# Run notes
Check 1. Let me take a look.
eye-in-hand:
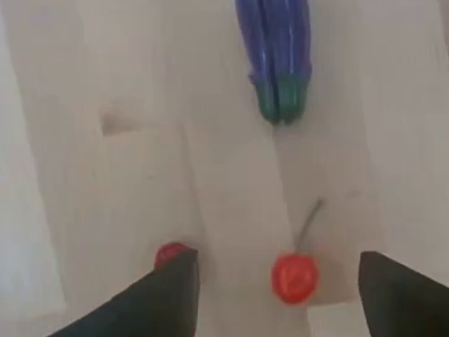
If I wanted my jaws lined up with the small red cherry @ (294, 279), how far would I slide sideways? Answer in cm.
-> right 1 centimeter
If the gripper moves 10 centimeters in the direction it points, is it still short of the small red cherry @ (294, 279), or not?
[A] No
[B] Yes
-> A
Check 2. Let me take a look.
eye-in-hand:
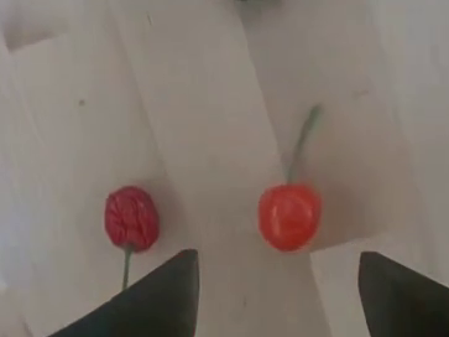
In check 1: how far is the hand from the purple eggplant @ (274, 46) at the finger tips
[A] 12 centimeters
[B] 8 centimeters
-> A
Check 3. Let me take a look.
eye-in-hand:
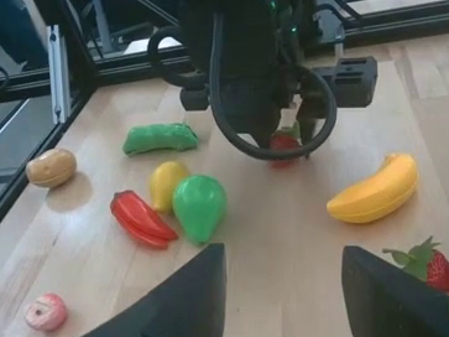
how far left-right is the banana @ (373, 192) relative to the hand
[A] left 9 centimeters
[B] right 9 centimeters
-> B
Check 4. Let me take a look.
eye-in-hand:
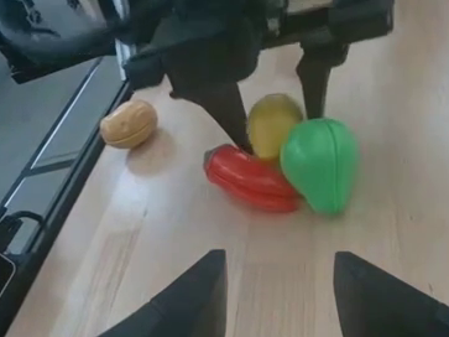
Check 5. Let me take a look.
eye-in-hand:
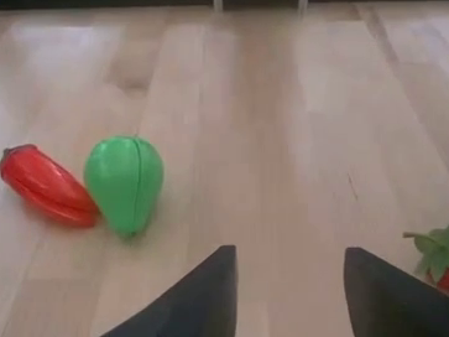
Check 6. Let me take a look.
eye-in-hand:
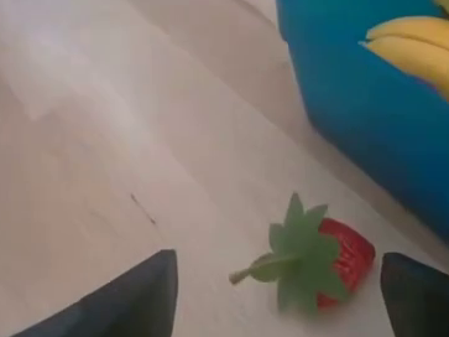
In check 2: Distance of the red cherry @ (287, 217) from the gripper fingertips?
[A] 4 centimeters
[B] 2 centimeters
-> A
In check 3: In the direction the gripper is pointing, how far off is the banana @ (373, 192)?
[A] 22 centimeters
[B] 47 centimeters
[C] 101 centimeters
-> A
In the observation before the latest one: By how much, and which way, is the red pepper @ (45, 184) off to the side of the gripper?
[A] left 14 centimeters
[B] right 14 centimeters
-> A
